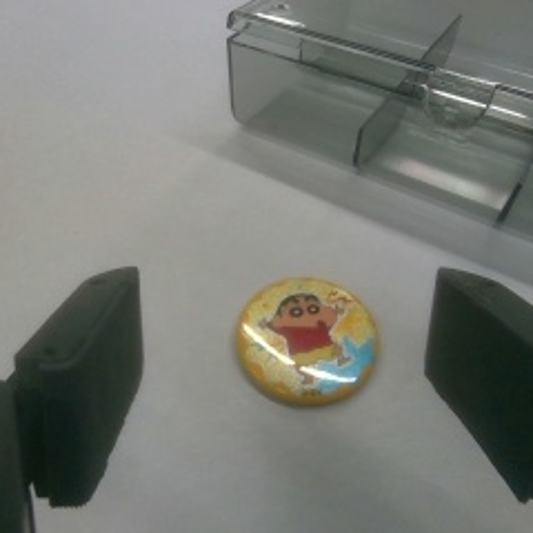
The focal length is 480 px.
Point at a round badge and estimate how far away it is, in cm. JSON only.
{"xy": [307, 336], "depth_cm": 15.0}
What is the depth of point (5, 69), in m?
0.262
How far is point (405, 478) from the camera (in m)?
0.128
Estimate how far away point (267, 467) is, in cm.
13.0
